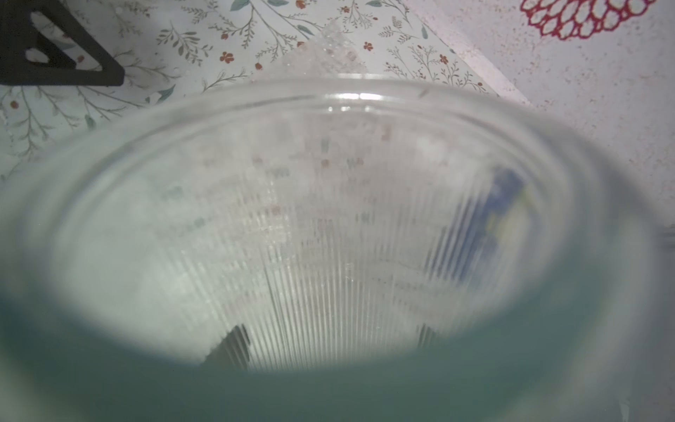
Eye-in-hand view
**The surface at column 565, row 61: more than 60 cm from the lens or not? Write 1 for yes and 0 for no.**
0

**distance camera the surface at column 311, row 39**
34.9 cm

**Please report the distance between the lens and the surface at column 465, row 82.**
41.9 cm

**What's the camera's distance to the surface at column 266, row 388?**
6.9 cm

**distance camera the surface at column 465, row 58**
43.7 cm

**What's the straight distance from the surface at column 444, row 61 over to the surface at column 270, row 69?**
30.7 cm

